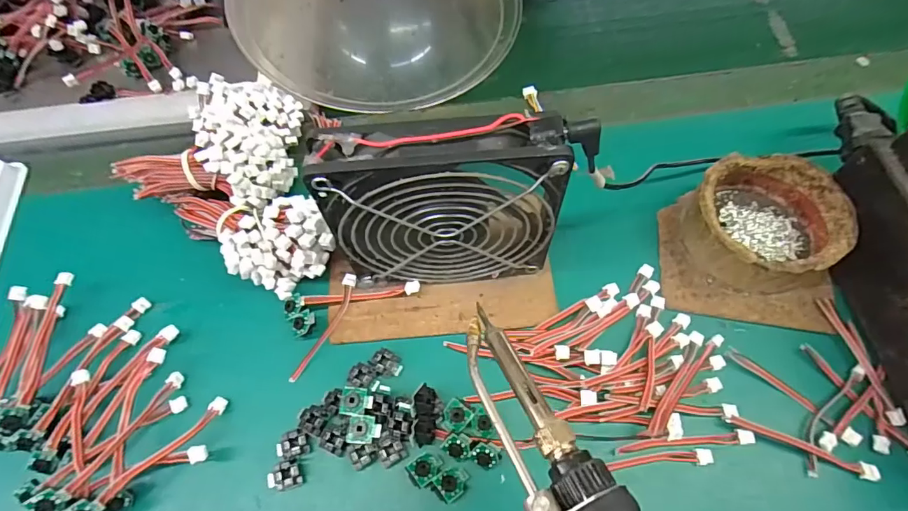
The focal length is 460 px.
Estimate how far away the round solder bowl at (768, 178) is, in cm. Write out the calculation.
Opposite edges: (671, 208), (854, 209)
Physical span ≈ 11.5 cm
Span in the image = sqrt((854 - 671)^2 + (209 - 208)^2) = 183 px
Distance from the camera = focal length * physical span / span in the image = 460 * 11.5 / 183 = 28.9 cm
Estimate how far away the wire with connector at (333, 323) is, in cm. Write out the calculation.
Opposite edges: (354, 274), (296, 381)
Physical span ≈ 7.6 cm
Span in the image = sqrt((354 - 296)^2 + (381 - 274)^2) = 122 px
Distance from the camera = focal length * physical span / span in the image = 460 * 7.6 / 122 = 28.7 cm
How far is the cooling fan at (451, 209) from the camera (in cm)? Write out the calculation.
Opposite edges: (302, 177), (597, 153)
Physical span ≈ 16.1 cm
Span in the image = sqrt((597 - 302)^2 + (177 - 153)^2) = 296 px
Distance from the camera = focal length * physical span / span in the image = 460 * 16.1 / 296 = 25.0 cm
